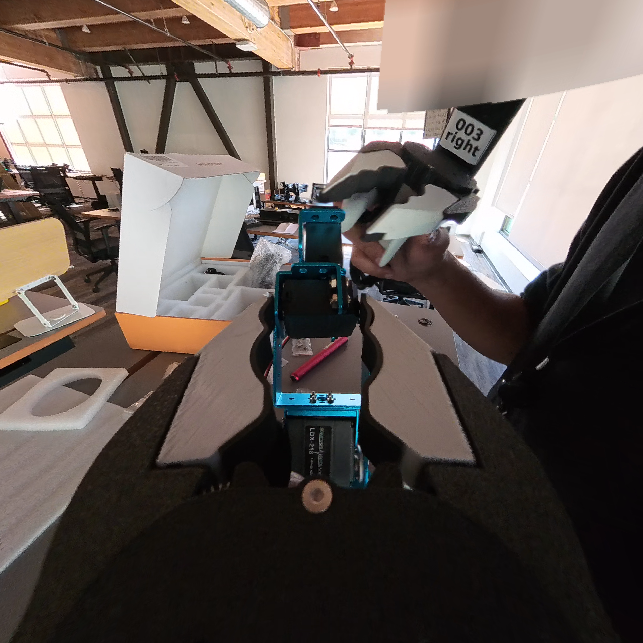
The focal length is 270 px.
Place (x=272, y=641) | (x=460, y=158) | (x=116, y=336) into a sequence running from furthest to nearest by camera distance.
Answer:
(x=116, y=336) > (x=460, y=158) > (x=272, y=641)

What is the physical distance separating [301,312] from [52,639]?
10.9 centimetres

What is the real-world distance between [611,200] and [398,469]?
340mm

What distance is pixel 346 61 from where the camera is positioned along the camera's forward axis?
4930mm

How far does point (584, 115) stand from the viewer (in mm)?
2587

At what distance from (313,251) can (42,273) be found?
1.42 meters

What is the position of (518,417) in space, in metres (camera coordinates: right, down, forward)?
(0.219, 0.106, 0.299)

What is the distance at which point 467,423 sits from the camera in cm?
7.0

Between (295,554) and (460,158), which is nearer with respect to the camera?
(295,554)

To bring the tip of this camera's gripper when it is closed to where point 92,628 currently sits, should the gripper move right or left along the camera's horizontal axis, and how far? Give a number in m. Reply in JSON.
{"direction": "left", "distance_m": 0.032}

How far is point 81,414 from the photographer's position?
390 millimetres

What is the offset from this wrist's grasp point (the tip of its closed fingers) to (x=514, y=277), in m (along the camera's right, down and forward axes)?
(2.425, -0.543, 3.235)

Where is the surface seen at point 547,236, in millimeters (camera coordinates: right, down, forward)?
(2416, -903, 2881)

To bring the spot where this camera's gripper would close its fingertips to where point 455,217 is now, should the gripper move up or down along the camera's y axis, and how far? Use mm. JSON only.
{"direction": "up", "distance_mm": 58}

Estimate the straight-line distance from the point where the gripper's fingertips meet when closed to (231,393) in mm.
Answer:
87

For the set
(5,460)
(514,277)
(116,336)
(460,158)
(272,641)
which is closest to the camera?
(272,641)

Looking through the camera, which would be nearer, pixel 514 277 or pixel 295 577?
pixel 295 577

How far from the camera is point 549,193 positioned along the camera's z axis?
2.99m

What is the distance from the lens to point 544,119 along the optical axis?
3318mm

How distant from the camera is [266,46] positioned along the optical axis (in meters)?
4.11

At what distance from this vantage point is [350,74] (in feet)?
16.27

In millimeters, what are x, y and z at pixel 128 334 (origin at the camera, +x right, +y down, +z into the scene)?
(-378, 26, 530)

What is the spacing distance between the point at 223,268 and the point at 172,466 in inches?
30.72

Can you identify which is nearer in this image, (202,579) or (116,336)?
(202,579)

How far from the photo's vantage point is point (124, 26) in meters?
4.52

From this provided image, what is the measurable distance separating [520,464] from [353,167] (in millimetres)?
170

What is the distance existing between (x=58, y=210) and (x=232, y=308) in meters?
3.55
